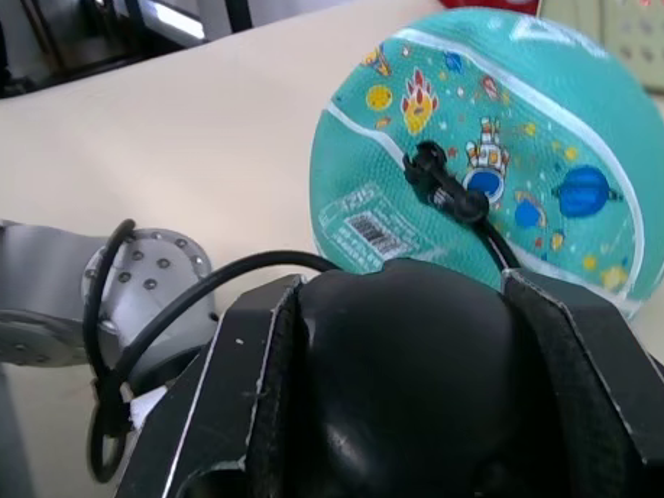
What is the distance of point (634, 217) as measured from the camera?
0.201 metres

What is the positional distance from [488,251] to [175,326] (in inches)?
4.99

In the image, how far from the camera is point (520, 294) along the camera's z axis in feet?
0.279

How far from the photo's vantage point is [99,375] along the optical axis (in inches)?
9.27

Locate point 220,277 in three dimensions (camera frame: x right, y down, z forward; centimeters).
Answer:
(-4.0, 1.0, 20.9)

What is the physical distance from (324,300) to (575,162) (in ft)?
0.528

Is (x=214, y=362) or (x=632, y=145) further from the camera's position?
(x=632, y=145)

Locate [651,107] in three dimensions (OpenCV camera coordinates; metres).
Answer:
(0.127, -0.056, 0.222)

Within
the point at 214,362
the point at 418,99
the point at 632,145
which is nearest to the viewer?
the point at 214,362

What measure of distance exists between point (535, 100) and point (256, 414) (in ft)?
0.639

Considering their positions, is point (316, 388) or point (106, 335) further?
point (106, 335)

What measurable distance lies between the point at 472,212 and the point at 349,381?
0.172 metres

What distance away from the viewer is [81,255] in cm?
25.7

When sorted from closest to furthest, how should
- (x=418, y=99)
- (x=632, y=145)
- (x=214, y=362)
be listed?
(x=214, y=362), (x=632, y=145), (x=418, y=99)

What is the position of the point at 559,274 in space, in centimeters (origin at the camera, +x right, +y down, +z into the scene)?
(8.6, 1.0, 21.1)

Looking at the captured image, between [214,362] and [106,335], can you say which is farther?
[106,335]

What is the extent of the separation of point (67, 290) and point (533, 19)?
0.229 metres

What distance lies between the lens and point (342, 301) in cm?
8.1

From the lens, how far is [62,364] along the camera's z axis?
0.267 meters

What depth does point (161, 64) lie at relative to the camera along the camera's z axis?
0.718 metres

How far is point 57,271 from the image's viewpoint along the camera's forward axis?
0.252 m

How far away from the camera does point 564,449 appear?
6.9cm

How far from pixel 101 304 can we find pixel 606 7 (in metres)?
0.464
